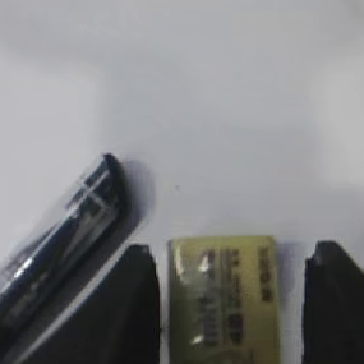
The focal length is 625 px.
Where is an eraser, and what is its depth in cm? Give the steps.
Location: (226, 325)
Opposite edges: (168, 326), (278, 323)
Apparent span = sqrt((278 - 168)^2 + (326 - 323)^2) = 110 px
True span ≈ 2.1 cm
Distance from the camera = focal length * true span / apparent span = 625 * 2.1 / 110 = 11.9 cm
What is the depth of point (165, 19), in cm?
15.5
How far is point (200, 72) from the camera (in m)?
0.15
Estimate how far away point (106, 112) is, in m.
0.15
